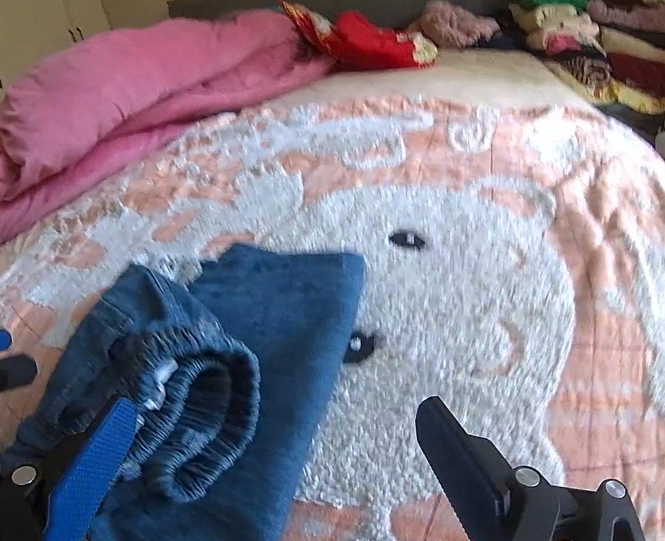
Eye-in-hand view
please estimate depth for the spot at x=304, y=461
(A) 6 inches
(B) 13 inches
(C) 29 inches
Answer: (A) 6 inches
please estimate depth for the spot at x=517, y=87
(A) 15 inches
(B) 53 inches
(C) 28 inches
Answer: (C) 28 inches
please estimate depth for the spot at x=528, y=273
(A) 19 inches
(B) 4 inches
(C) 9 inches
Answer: (C) 9 inches
